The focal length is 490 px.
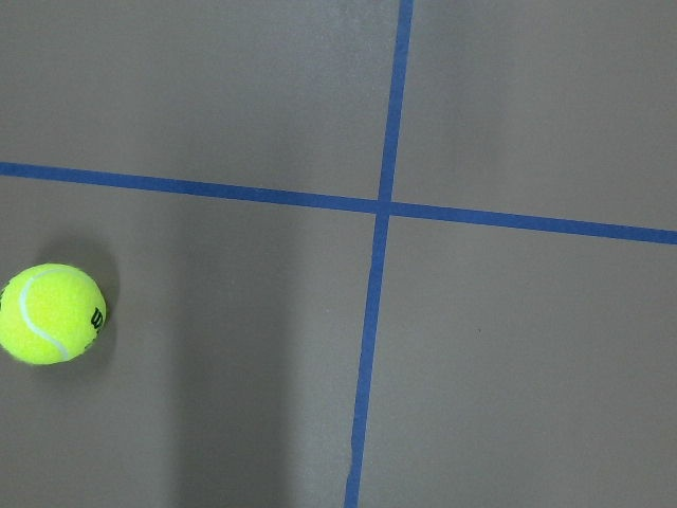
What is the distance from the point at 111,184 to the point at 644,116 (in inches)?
15.90

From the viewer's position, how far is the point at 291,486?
0.373 metres

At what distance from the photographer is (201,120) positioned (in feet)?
1.210

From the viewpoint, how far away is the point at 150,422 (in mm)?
374

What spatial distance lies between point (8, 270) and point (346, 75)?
297 mm

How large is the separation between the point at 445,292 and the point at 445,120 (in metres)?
0.130

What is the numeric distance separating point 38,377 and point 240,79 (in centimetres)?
27.5

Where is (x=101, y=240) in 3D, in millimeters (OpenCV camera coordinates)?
(-181, -9, 371)

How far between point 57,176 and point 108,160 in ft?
0.134

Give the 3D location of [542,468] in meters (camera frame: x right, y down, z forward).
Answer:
(0.155, 0.164, 0.370)

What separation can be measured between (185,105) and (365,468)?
30.8 cm

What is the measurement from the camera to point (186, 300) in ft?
1.219

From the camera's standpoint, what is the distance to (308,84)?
0.367 m

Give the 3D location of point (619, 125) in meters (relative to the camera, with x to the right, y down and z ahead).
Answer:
(0.210, -0.095, 0.364)

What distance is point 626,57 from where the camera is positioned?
1.189 ft

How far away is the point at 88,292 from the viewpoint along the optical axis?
332 mm

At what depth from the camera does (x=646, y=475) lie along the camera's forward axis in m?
0.369

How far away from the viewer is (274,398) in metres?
0.372
